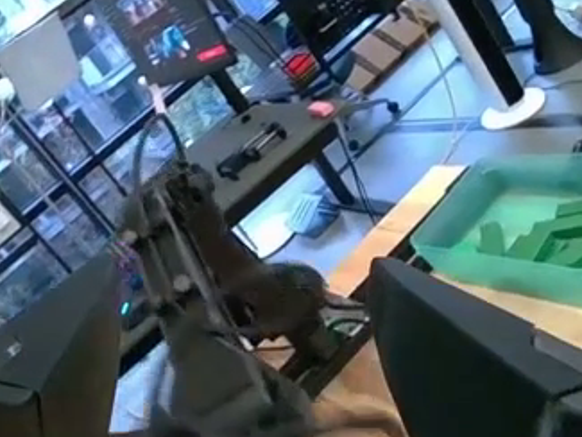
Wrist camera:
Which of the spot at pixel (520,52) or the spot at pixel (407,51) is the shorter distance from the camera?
The spot at pixel (520,52) is the nearer one.
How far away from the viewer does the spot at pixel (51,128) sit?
I'd estimate 3.37 meters.
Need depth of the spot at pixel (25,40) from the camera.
I'd estimate 3.03 meters.
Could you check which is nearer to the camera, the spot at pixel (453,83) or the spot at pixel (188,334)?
Going with the spot at pixel (188,334).
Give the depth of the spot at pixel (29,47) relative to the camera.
Depth: 3.05 meters.
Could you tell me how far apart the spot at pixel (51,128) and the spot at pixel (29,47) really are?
~0.52 meters
